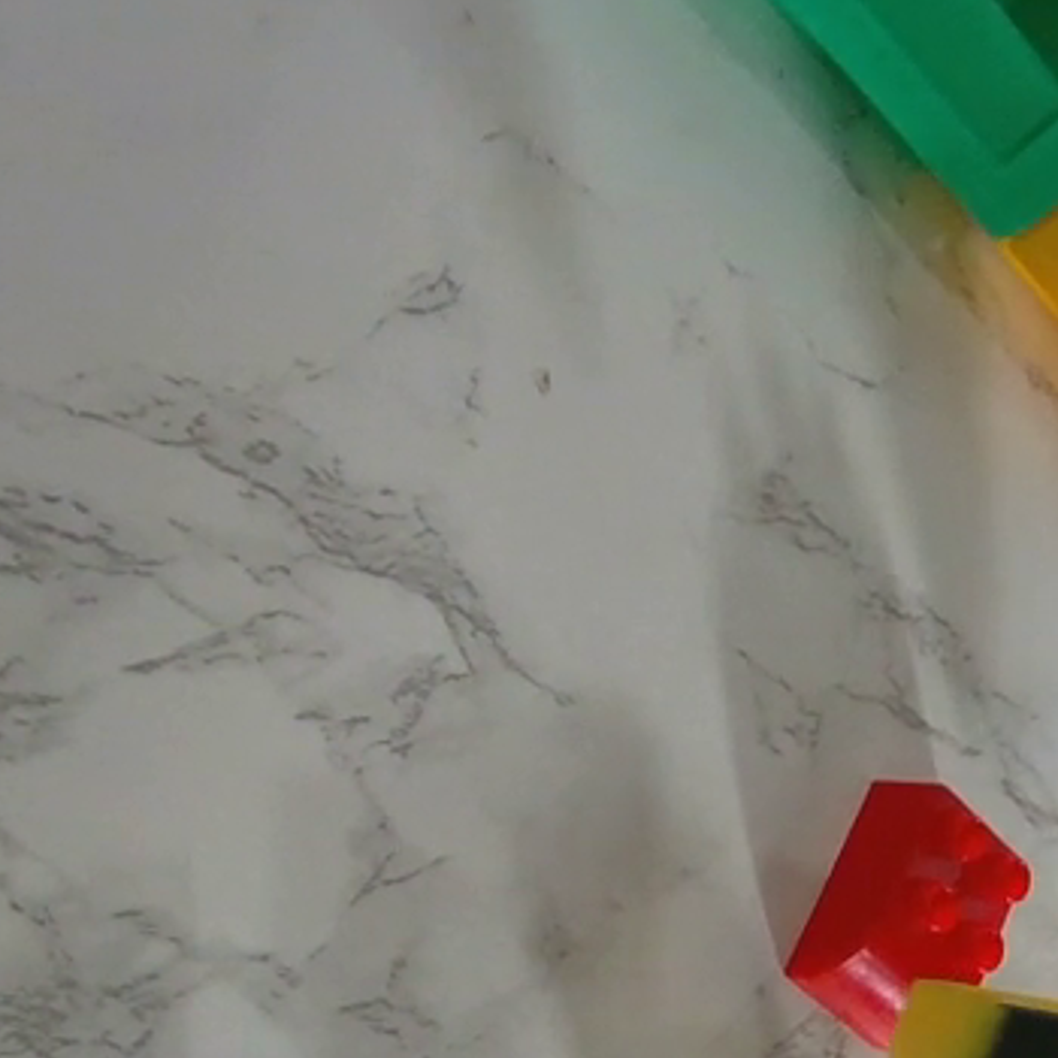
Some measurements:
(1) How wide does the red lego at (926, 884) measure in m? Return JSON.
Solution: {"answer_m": 0.037}
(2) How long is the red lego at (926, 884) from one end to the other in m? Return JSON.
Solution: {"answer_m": 0.052}
